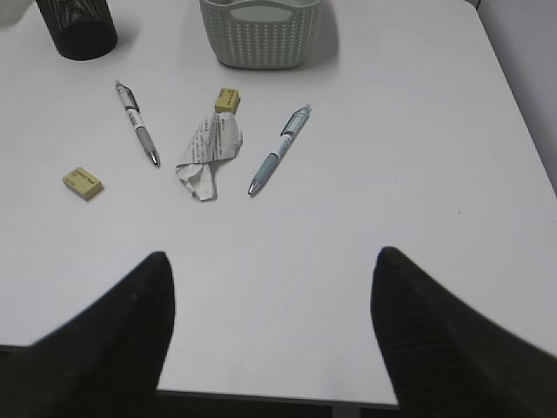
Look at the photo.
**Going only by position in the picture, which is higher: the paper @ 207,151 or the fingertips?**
The paper @ 207,151

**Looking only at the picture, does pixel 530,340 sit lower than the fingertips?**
Yes

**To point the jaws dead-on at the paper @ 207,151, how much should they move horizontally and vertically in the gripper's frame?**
Left: 6.1 cm and down: 6.2 cm

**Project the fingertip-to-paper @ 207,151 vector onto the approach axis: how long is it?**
Approx. 29.8 cm

